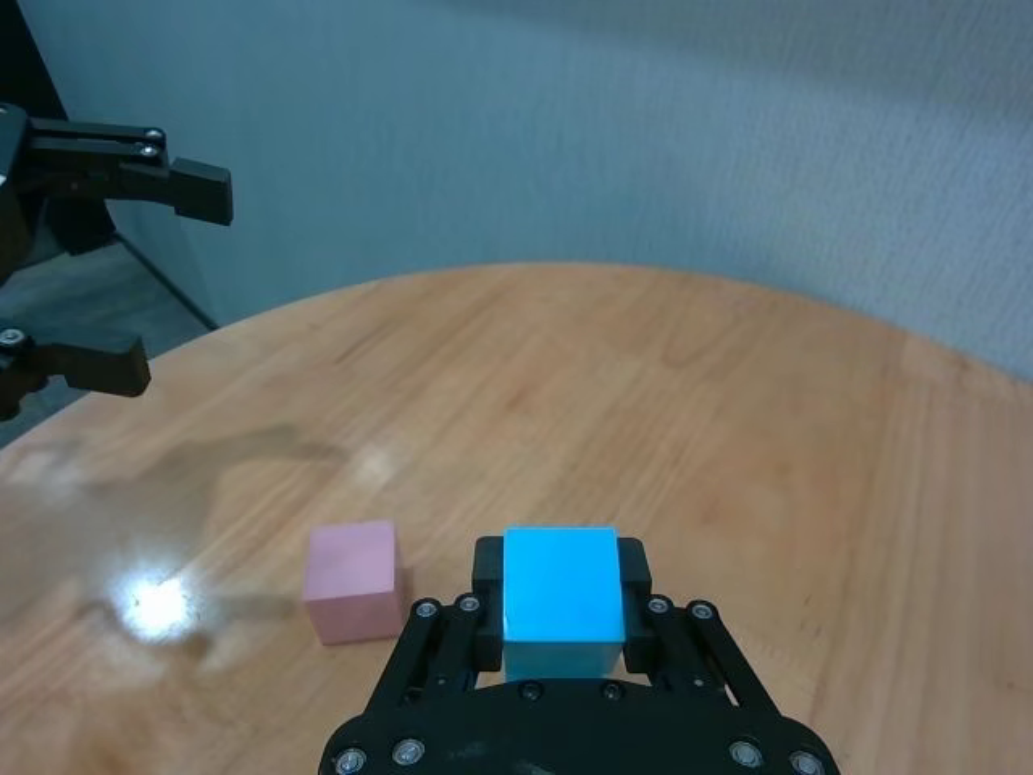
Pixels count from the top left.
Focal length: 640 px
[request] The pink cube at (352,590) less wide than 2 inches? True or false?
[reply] true
